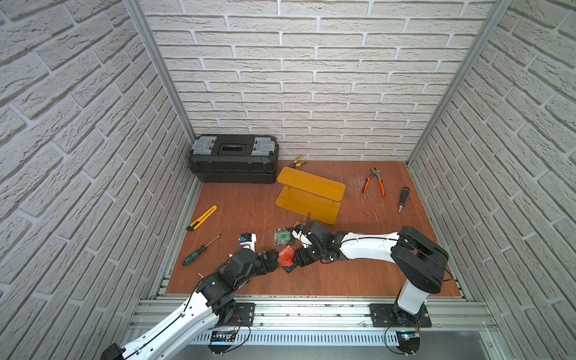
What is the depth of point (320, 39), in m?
0.795
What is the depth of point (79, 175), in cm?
54.3
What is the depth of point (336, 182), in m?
0.950
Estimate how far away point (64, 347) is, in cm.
52.4
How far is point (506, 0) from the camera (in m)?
0.691
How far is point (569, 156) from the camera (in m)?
0.531
